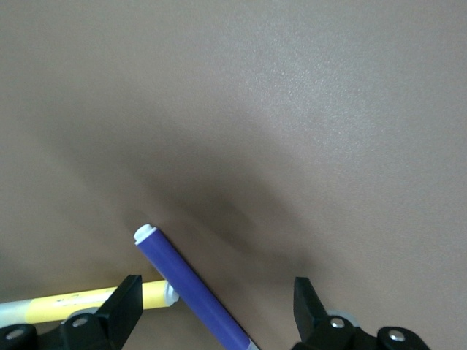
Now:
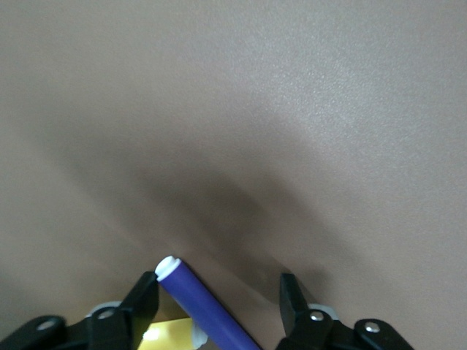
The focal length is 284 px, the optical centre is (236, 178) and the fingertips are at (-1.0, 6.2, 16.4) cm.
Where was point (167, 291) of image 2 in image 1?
[144, 255]
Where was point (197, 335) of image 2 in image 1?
[170, 294]
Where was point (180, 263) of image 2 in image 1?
[156, 230]
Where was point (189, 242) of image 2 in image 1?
[168, 215]
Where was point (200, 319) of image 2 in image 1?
[173, 282]
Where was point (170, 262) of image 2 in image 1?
[147, 229]
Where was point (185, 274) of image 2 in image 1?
[160, 239]
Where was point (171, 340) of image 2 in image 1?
[146, 298]
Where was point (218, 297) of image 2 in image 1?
[190, 263]
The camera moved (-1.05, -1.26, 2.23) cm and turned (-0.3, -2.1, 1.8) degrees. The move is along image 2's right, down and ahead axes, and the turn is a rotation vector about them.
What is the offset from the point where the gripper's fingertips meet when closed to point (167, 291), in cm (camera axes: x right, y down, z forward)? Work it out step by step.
Match in image 1: (144, 255)
Lens distortion: small
Corrected for the turn = (144, 255) rotated by (0.3, 2.1, -1.8) degrees = (158, 255)
Disparity in y = 255 − 291 = -36 px
Pixels from centre = 255 − 178 = 77 px
Depth = (focal length × move down − pixels from centre × move ahead) / disparity = (284 × (-1.26) − 77 × 2.23) / (-36) = (-357.84 − 171.71) / (-36) = -529.55 / (-36) = 14.7 cm
Right of the camera = (x − centre x) × depth / focal length = (167 − 236) × 14.7 / 284 = -3.6 cm
Down from the camera = (y − centre y) × depth / focal length = (291 − 178) × 14.7 / 284 = 5.8 cm
Offset = (right, down, depth) − fingertips = (-3.6, 5.8, 14.7) − (-1.0, 6.2, 16.4) = (-2.6, -0.4, -1.7) cm
Between the fingers? maybe
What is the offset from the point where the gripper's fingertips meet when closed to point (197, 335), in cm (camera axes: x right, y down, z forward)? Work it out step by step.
Match in image 1: (170, 294)
Lens distortion: small
Corrected for the turn = (170, 294) rotated by (0.3, 2.1, -1.8) degrees = (185, 293)
Disparity in y = 293 − 335 = -42 px
Pixels from centre = 293 − 178 = 115 px
Depth = (focal length × move down − pixels from centre × move ahead) / disparity = (284 × (-1.26) − 115 × 2.23) / (-42) = (-357.84 − 256.45) / (-42) = -614.29 / (-42) = 14.6 cm
Right of the camera = (x − centre x) × depth / focal length = (197 − 236) × 14.6 / 284 = -2.0 cm
Down from the camera = (y − centre y) × depth / focal length = (335 − 178) × 14.6 / 284 = 8.1 cm
Offset = (right, down, depth) − fingertips = (-2.0, 8.1, 14.6) − (-1.0, 6.2, 16.4) = (-1.0, 1.9, -1.8) cm
Between the fingers? maybe
